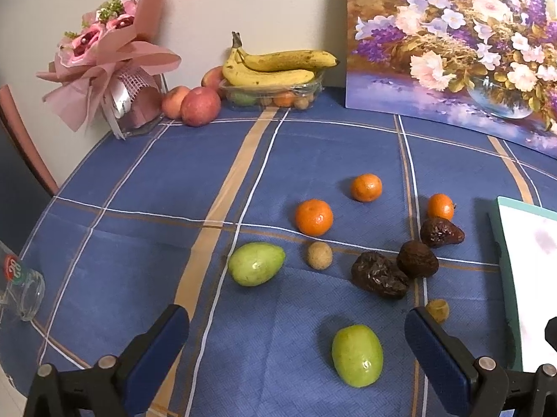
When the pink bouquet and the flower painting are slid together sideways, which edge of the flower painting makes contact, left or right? left
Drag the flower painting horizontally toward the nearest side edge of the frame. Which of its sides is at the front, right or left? right
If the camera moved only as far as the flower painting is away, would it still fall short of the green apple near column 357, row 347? no
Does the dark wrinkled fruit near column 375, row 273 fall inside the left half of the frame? no
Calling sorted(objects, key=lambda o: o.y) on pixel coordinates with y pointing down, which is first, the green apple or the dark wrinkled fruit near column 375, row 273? the dark wrinkled fruit
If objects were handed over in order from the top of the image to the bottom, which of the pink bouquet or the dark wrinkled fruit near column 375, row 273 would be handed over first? the pink bouquet
